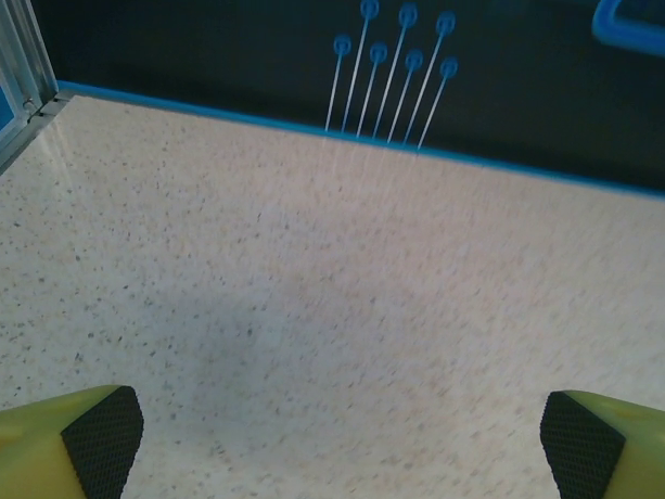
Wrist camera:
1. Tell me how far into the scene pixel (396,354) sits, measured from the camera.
11.7 inches
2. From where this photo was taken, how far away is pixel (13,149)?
14.8 inches
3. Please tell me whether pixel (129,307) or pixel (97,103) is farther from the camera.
pixel (97,103)
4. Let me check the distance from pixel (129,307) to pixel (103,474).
8.9 inches
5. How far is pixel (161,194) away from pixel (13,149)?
5.8 inches
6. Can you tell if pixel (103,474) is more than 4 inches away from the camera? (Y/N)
N
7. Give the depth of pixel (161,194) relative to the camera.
14.2 inches
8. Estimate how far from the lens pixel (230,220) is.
14.0 inches
